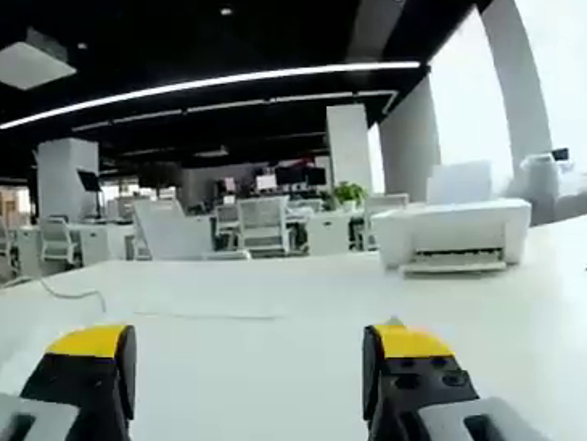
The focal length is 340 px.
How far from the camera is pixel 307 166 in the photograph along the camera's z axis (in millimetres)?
5789

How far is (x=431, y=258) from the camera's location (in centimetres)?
81.9

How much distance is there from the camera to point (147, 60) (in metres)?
3.343

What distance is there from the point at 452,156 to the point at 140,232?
385.1 centimetres

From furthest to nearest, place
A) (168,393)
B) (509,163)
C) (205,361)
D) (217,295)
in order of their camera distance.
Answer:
(509,163) → (217,295) → (205,361) → (168,393)

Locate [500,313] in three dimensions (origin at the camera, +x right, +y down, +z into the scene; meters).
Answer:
(0.331, 0.155, 0.451)

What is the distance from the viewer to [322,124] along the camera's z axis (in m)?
5.768

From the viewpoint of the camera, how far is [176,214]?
180.0 centimetres

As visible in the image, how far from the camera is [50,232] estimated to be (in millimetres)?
3276

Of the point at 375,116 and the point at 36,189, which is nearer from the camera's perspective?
the point at 36,189

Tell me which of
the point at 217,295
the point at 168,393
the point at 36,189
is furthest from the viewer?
the point at 36,189

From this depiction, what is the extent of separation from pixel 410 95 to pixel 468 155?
1.916 meters

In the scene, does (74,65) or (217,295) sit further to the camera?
(74,65)

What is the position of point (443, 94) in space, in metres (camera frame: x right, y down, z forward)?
(2.022, -1.576, 3.939)

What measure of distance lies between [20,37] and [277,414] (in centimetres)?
347.1

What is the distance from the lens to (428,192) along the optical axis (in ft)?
3.529

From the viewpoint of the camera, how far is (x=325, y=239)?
3242 mm

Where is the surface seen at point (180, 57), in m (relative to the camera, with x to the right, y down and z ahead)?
(-1.276, -1.876, 3.425)

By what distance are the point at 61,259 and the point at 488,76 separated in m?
5.118

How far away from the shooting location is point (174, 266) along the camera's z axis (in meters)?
1.096

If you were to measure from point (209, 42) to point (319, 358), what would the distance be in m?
3.592

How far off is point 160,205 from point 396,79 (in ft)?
14.903

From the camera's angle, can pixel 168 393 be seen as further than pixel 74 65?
No
